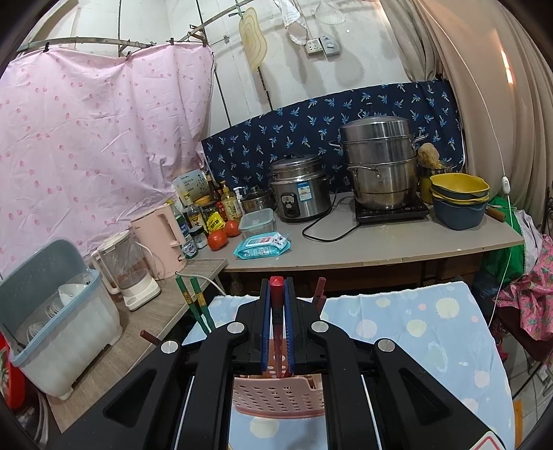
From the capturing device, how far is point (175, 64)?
2.685ft

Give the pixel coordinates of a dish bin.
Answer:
[52,312]

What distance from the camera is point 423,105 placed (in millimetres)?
713

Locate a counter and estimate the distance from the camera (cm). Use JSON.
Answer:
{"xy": [380, 249], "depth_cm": 58.0}

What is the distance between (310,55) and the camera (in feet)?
2.87

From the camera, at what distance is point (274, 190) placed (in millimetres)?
908

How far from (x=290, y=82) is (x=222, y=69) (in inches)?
18.25

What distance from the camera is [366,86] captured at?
34.25 inches

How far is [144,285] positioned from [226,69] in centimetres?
127.1

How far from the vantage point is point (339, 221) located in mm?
839

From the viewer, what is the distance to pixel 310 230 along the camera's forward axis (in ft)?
2.69

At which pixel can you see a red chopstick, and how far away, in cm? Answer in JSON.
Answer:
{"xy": [277, 283], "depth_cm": 11.5}

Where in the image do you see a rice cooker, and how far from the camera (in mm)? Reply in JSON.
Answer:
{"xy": [299, 189], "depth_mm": 843}

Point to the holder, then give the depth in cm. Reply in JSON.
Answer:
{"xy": [278, 395], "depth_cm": 21.4}

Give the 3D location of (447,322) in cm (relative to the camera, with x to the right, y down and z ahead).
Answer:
(34.6, 18.4, 30.6)

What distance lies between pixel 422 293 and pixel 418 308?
0.173 feet

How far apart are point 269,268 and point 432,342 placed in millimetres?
503

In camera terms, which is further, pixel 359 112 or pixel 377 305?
pixel 359 112

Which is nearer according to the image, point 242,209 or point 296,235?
point 296,235

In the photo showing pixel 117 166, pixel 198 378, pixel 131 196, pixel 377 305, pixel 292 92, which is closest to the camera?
pixel 198 378

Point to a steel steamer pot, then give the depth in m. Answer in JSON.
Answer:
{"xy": [380, 166], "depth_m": 0.630}

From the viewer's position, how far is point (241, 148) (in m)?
1.15

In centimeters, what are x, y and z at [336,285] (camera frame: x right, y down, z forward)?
(20.3, 18.3, 71.7)
